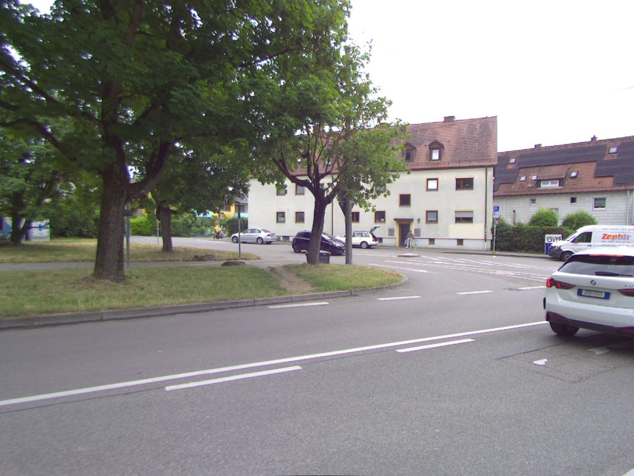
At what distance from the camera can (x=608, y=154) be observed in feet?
133

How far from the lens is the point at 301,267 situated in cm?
1378

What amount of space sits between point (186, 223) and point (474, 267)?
137 ft

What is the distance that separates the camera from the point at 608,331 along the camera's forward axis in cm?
505

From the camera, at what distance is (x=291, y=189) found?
4044 cm

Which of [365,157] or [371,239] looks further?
[371,239]

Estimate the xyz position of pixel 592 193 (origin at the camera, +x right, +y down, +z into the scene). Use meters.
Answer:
(28.31, -4.41, 39.59)

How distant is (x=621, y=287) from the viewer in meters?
4.97

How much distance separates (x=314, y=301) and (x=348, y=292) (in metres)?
1.85

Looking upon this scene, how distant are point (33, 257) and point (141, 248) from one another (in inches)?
192

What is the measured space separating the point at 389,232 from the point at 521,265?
17.0 m

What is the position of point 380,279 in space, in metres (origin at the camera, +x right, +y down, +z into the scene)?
(1.96, 1.23, 11.98)

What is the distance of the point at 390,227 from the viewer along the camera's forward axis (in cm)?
3647

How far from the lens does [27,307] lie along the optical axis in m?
6.71

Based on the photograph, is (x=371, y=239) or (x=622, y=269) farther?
(x=371, y=239)

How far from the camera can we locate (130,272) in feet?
35.6

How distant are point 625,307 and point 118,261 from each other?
32.1 ft

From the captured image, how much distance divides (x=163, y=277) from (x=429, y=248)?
24.6 meters

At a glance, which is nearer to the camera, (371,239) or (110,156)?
(110,156)

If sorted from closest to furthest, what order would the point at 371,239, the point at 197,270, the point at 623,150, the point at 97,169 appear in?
the point at 97,169, the point at 197,270, the point at 371,239, the point at 623,150

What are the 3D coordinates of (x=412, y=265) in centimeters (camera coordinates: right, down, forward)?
(457, 127, 1853)

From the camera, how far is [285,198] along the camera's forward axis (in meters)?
40.7

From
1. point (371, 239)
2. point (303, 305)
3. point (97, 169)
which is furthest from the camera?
point (371, 239)
